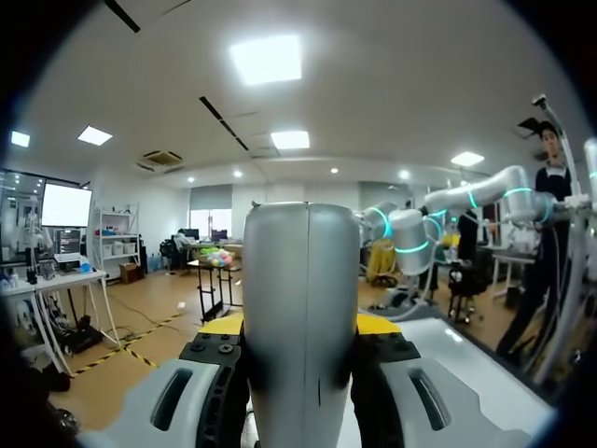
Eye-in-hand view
[request] How much more remote from the camera is the spot at (141, 159) than the spot at (220, 350)?
(A) 18.4 ft (B) 9.0 ft
[reply] B
[request] How much more remote from the camera is the spot at (286, 95) than the spot at (277, 214)?
(A) 3.2 ft (B) 6.0 ft
[reply] B
[request] How much more remote from the camera is the spot at (229, 133) than the spot at (348, 87)?
(A) 6.8 ft (B) 4.6 ft (C) 3.0 ft (D) 2.0 ft
[reply] C
